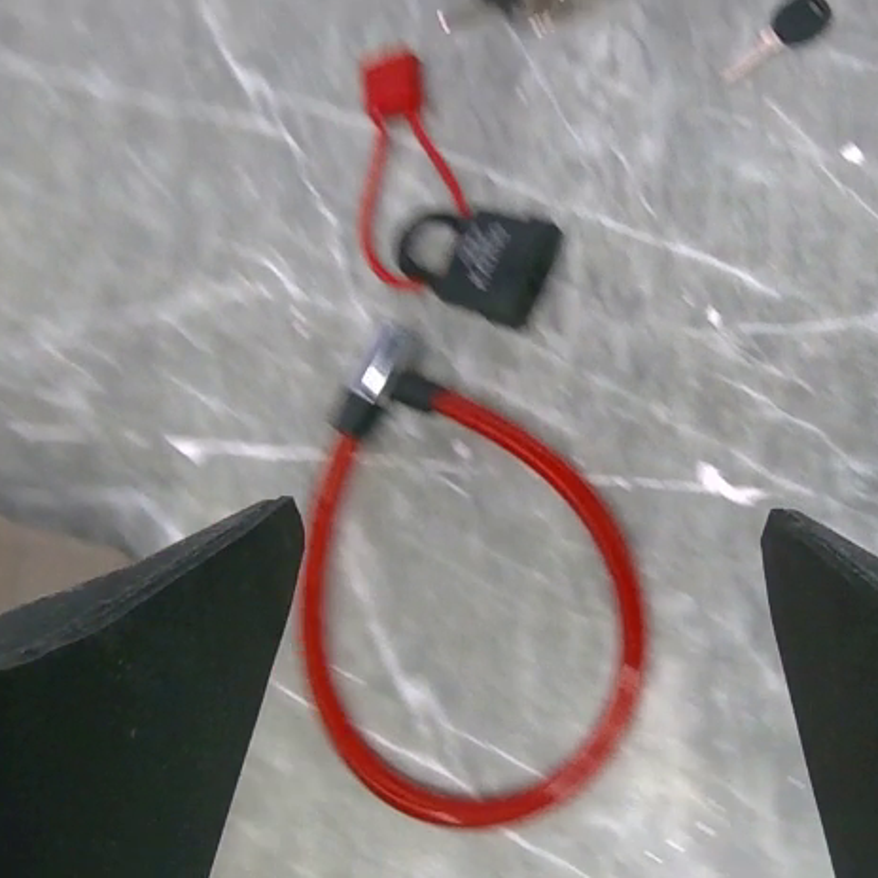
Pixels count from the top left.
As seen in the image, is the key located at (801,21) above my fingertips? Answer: yes
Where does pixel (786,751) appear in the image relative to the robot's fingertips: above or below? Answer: below
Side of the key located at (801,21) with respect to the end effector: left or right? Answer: right
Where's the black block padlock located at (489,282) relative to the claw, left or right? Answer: left
